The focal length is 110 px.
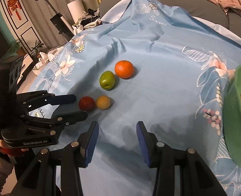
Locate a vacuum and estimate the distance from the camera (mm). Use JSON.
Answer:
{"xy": [60, 23], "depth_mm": 926}

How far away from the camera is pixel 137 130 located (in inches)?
4.46

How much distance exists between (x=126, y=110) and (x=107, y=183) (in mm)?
129

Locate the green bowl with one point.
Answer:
[236,122]

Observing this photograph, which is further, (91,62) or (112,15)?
(112,15)

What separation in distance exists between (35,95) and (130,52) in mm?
266

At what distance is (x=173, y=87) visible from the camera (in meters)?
0.194

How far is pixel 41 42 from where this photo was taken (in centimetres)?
161.0

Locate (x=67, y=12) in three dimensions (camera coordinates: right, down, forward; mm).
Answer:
(-702, -1149, 957)

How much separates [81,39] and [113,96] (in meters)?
0.337

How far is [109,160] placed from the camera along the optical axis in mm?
140

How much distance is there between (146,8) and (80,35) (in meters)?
0.368

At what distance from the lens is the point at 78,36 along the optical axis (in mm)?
465

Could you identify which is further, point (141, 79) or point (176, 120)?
point (141, 79)

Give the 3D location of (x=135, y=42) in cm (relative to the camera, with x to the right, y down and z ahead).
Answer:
(4.4, -15.8, 27.2)

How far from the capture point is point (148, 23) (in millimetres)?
389

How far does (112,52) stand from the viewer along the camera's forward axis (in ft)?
0.907

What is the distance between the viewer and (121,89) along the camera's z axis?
0.220m

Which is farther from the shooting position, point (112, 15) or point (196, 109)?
point (112, 15)
